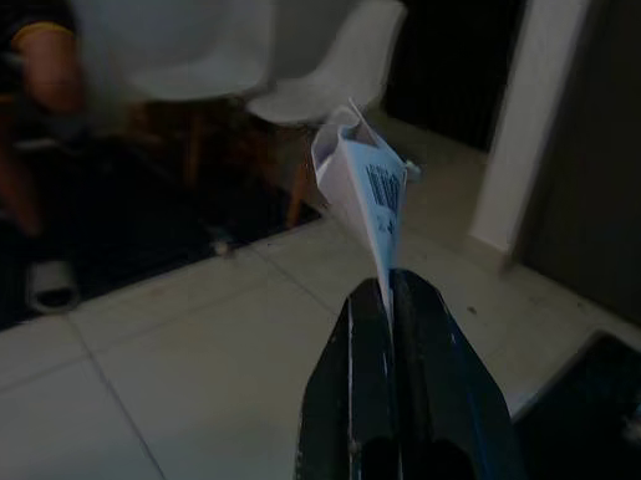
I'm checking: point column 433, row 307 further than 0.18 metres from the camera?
Nope.
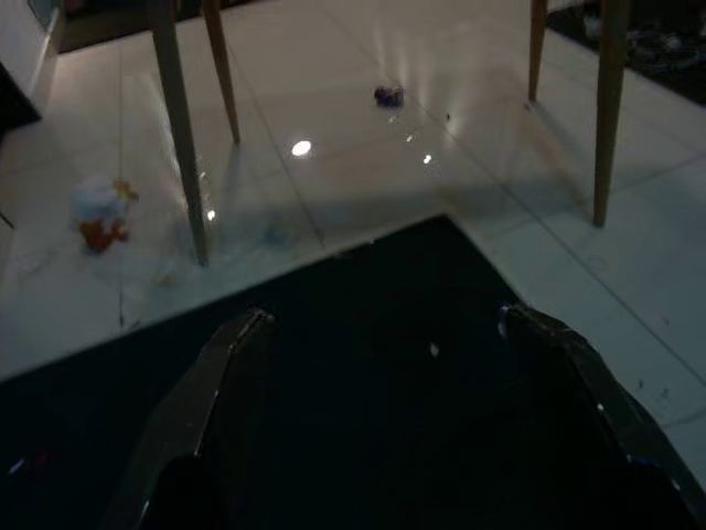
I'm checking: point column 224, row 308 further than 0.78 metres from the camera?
Yep.
